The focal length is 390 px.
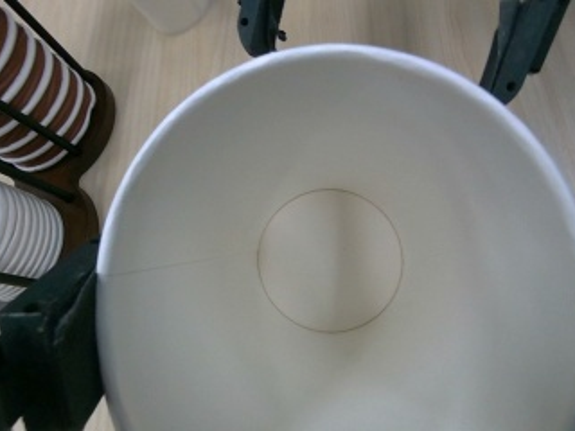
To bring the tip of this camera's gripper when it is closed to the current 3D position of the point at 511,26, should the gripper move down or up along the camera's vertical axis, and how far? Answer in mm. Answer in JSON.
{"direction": "up", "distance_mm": 67}

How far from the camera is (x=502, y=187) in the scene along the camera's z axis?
0.220 feet

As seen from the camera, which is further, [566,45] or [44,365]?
[566,45]

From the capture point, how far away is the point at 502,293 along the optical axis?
0.074m

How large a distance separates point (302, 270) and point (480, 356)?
0.076 metres

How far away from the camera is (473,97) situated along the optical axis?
0.190 feet

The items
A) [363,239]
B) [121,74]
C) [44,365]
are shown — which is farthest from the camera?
[121,74]

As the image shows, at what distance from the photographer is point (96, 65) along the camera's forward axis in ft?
1.097

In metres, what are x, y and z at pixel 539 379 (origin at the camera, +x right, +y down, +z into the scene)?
(0.041, 0.027, 0.064)

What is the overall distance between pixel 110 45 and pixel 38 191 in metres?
0.145

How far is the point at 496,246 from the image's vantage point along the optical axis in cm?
7.4

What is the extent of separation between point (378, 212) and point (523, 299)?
0.216 feet

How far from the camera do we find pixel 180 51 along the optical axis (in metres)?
0.310

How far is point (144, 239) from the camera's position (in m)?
0.075

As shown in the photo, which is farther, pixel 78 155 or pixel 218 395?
pixel 78 155

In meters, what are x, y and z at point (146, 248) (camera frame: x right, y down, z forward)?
(-0.028, 0.006, 0.075)

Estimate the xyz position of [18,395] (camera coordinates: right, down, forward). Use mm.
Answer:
(-42, 28, 59)

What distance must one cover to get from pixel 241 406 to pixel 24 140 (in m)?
0.261

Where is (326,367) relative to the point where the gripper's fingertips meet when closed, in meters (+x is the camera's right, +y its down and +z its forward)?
(0.004, 0.037, 0.001)

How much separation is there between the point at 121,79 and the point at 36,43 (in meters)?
0.070

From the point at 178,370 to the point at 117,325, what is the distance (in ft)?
0.057

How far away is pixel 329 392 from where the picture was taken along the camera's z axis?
99mm

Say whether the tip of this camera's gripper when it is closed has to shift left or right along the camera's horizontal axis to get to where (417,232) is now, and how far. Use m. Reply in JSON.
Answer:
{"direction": "right", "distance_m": 0.028}

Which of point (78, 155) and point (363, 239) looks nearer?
point (363, 239)

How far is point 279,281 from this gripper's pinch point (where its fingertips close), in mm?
38

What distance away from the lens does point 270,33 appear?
15.3 centimetres

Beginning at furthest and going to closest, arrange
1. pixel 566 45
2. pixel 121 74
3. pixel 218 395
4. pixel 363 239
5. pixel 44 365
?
pixel 121 74 → pixel 566 45 → pixel 363 239 → pixel 218 395 → pixel 44 365
